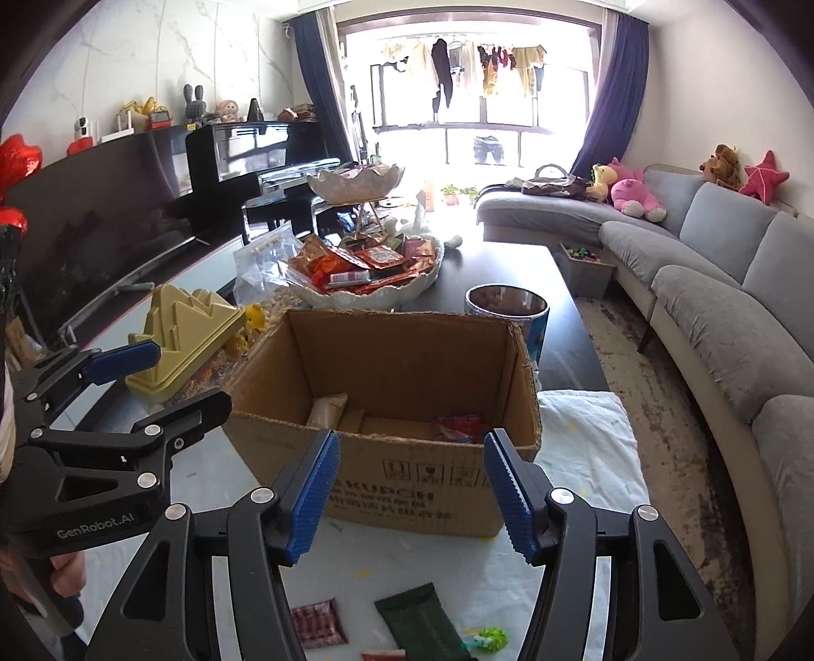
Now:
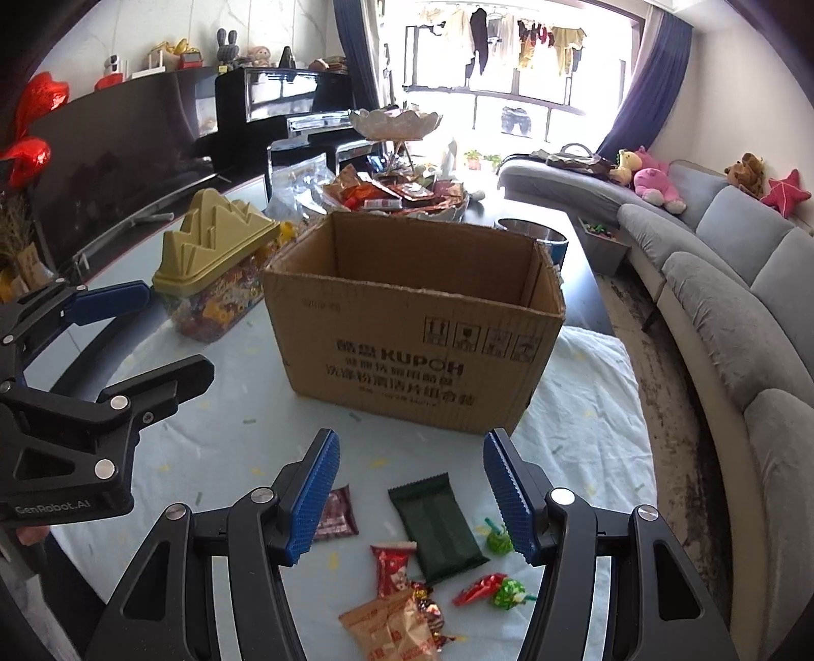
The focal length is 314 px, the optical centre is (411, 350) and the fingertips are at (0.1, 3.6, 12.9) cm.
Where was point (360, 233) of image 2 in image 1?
[321, 333]
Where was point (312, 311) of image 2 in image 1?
[269, 446]
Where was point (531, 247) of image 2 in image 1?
[506, 333]
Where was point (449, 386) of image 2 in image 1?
[423, 507]
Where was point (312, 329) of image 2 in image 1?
[274, 460]
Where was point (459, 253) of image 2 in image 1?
[428, 349]
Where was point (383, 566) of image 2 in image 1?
out of view
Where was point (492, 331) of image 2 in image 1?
[457, 468]
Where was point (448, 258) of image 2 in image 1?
[416, 352]
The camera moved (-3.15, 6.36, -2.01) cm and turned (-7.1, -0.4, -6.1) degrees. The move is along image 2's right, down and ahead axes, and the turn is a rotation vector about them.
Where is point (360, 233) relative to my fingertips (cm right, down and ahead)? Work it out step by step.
In image 1: (321, 333)
Lens distortion: too large to triangulate
Estimated depth ≈ 33.2 cm
Right of the camera ≈ -5.7 cm
Down from the camera ≈ -13.1 cm
From the fingertips = (right, down, depth) - fingertips = (-5.7, -13.1, 33.2) - (0.1, 3.6, 12.9) = (-5.8, -16.7, 20.3) cm
Is that point where the fingertips would close? no
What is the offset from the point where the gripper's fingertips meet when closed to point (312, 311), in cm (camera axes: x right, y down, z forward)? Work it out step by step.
In image 1: (269, 446)
Lens distortion: too large to triangulate
Estimated depth ≈ 23.3 cm
Right of the camera ≈ -7.7 cm
Down from the camera ≈ -3.0 cm
From the fingertips = (right, down, depth) - fingertips = (-7.7, -3.0, 23.3) - (0.1, 3.6, 12.9) = (-7.8, -6.6, 10.4) cm
Is that point where the fingertips would close? no
